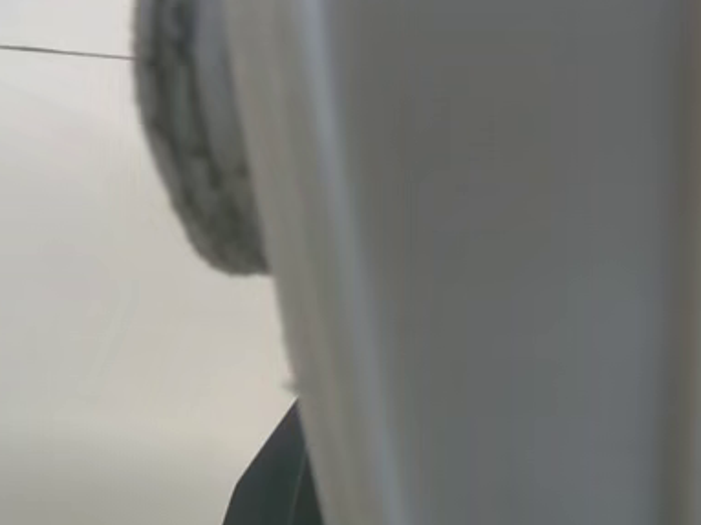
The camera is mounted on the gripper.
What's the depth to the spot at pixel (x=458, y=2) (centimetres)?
5.0 cm or so.
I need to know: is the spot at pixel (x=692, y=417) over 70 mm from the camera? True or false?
false
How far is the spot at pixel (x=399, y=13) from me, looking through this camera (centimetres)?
The depth is 5.0 cm.
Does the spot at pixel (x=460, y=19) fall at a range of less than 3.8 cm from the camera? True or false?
false
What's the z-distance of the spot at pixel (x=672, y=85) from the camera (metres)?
0.047 m from the camera.
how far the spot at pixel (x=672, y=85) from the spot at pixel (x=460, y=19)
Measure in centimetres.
Around 1.5 cm.
